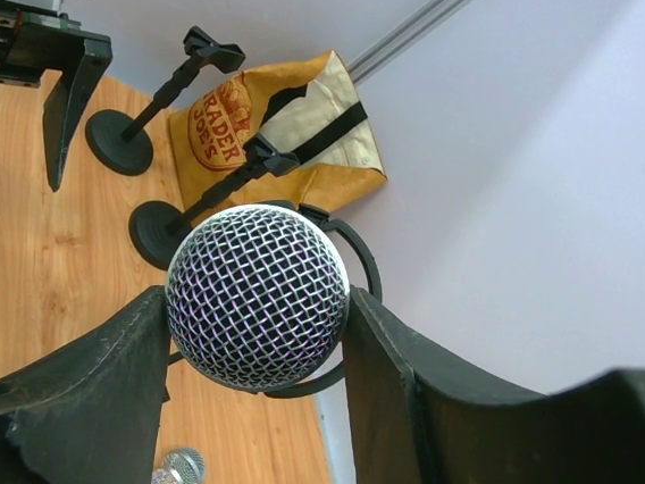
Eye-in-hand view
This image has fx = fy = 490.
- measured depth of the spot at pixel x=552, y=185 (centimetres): 69.3
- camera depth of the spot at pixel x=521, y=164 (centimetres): 72.4
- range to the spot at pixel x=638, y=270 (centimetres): 61.4
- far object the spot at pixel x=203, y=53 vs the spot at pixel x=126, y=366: spot at pixel x=203, y=53
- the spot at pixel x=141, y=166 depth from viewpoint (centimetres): 69.8
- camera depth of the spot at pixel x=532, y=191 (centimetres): 70.7
